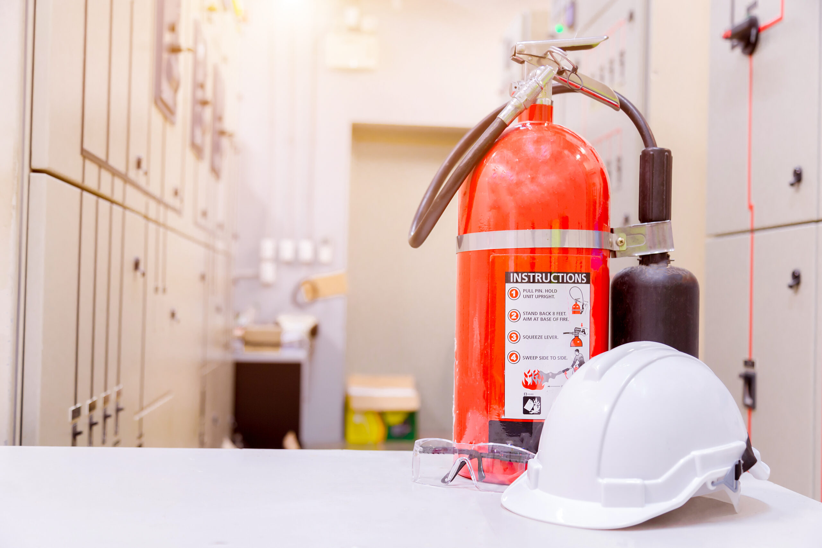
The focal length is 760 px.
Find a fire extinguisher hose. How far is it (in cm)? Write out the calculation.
Position in the image: (477, 152)
Endpoints: (411, 223), (621, 95)
Size in the image = √((621 - 411)² + (223 - 95)²) = 246 px
Real size ≈ 31.3 cm
Distance from the camera = focal length · real size / size in the image = 760 · 31.3 / 246 = 96.7 cm
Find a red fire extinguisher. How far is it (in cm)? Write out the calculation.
Position in the image: (527, 250)
Endpoints: (501, 481), (553, 40)
Size in the image = √((553 - 501)² + (481 - 40)²) = 444 px
Real size ≈ 54.7 cm
Distance from the camera = focal length · real size / size in the image = 760 · 54.7 / 444 = 93.6 cm
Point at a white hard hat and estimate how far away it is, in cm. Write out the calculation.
Position in the image: (635, 441)
Endpoints: (502, 495), (734, 404)
Size in the image = √((734 - 502)² + (495 - 404)²) = 249 px
Real size ≈ 25.4 cm
Distance from the camera = focal length · real size / size in the image = 760 · 25.4 / 249 = 77.5 cm
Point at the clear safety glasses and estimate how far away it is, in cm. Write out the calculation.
Position in the image: (467, 464)
Endpoints: (411, 463), (524, 466)
Size in the image = √((524 - 411)² + (466 - 463)²) = 113 px
Real size ≈ 13.3 cm
Distance from the camera = focal length · real size / size in the image = 760 · 13.3 / 113 = 89.5 cm
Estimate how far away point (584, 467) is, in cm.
77.3
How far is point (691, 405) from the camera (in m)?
0.787
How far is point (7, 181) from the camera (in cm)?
131.6
